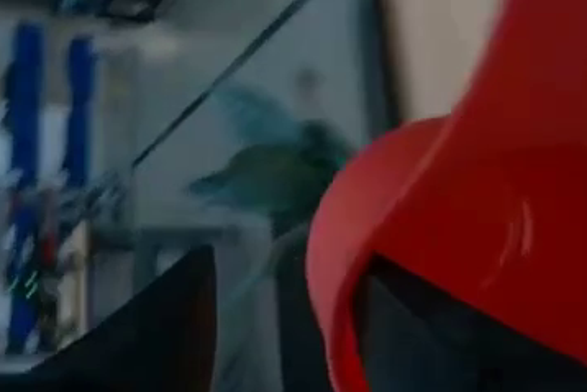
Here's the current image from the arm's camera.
measured fingertip distance to the red cup at x=522, y=259:
7.0 cm.
